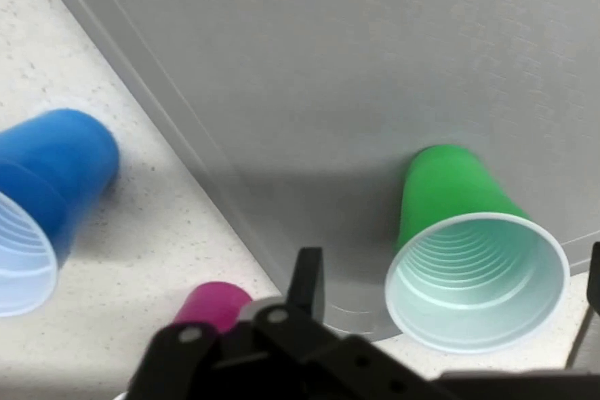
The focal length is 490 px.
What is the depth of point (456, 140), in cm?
33.8
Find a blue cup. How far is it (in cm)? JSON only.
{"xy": [20, 208], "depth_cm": 23.1}
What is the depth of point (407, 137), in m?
0.336
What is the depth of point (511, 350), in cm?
44.6
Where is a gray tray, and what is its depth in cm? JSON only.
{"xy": [359, 92], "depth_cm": 32.1}
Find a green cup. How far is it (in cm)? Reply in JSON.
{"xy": [475, 251], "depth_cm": 31.4}
